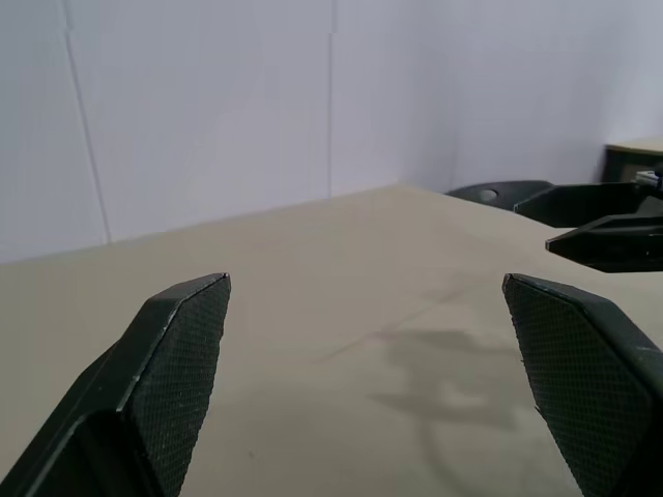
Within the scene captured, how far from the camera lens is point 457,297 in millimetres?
414

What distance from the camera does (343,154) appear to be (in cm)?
78.0

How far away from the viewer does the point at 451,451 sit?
236 mm

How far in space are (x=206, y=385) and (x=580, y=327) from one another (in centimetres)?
7.5

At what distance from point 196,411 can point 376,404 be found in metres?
0.217

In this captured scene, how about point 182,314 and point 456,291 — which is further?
point 456,291

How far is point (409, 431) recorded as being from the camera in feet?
0.830

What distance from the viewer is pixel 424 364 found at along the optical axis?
315 mm

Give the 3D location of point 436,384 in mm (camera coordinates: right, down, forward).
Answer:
(76, 98, 294)

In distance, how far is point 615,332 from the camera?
0.067 metres

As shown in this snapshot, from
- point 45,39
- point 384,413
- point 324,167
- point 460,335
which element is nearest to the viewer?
point 384,413

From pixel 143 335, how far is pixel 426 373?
27.1 cm

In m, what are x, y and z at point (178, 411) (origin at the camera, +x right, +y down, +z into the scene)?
(-0.027, 0.029, 0.072)

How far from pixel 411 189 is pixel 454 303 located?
477 mm

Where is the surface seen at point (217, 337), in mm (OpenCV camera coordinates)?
(-27, 21, 96)

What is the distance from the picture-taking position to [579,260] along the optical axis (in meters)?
0.191

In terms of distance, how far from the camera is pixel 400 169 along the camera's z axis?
34.31 inches

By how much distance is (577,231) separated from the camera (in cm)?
19.2

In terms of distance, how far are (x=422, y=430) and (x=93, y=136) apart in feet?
1.702

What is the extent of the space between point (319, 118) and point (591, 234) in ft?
1.974

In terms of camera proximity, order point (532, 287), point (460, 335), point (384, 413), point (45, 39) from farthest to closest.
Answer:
point (45, 39), point (460, 335), point (384, 413), point (532, 287)

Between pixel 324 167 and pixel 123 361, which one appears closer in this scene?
pixel 123 361

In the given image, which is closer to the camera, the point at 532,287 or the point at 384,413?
the point at 532,287
